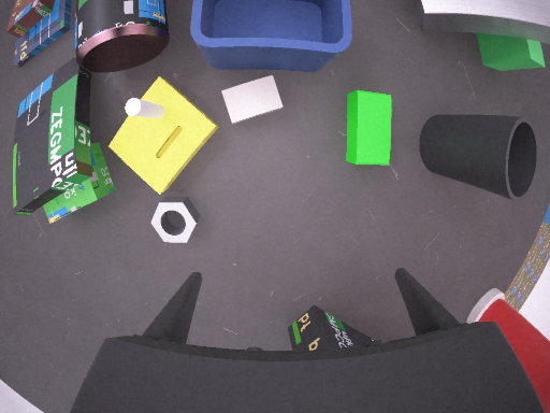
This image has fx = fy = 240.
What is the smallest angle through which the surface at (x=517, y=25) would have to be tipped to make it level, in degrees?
around 89 degrees
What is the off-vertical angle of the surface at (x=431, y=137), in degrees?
around 0 degrees
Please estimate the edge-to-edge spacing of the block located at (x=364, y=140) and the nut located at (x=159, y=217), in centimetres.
around 12.5 centimeters
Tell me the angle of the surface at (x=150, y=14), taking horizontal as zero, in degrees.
around 60 degrees
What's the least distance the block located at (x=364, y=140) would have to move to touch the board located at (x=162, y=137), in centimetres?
around 9.8 centimeters
